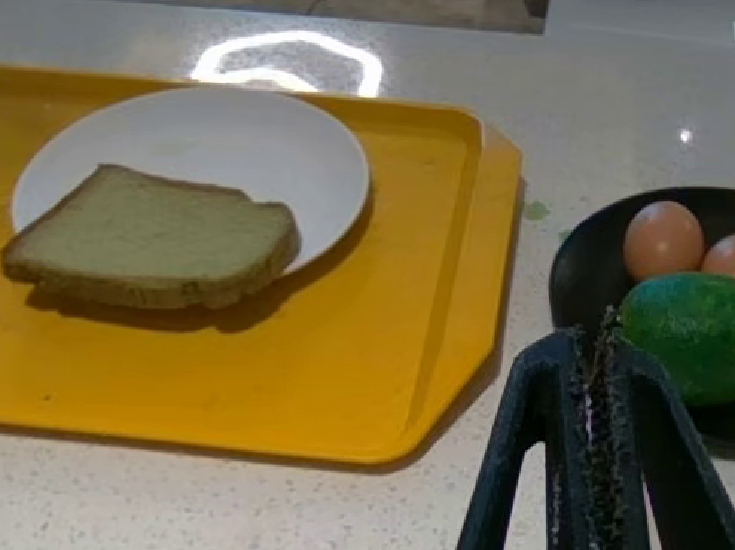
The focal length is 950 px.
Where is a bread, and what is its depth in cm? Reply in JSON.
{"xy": [148, 241], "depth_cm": 52.2}
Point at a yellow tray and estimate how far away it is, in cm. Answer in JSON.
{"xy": [319, 370], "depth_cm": 50.5}
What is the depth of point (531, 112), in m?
0.68
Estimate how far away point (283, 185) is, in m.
0.59
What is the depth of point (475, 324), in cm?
49.5
